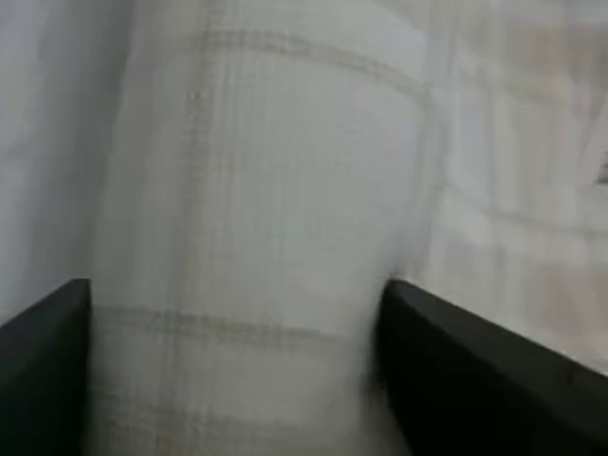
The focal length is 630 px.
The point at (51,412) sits 7.6 centimeters from the camera.
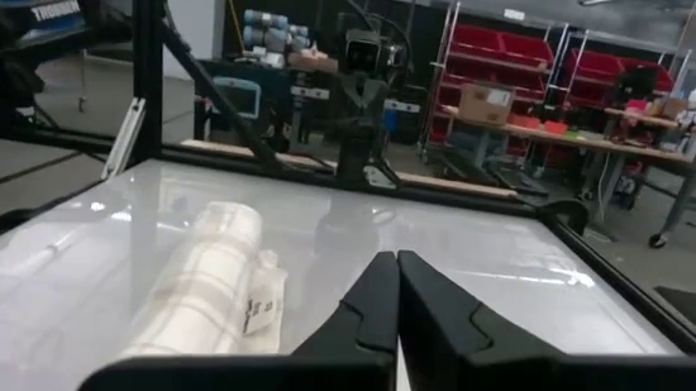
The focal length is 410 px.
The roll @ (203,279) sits 29.5 centimeters from the camera.
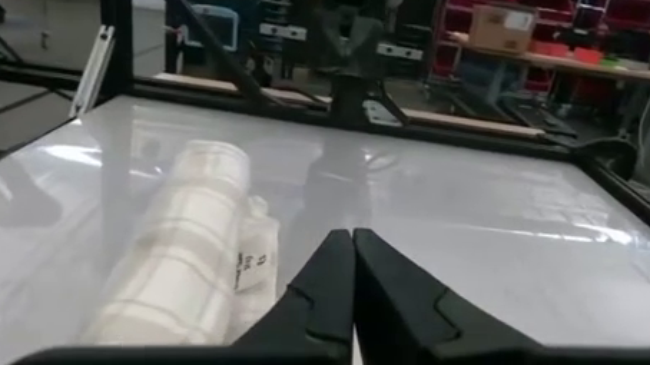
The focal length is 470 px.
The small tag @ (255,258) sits 32.9 centimeters from the camera.
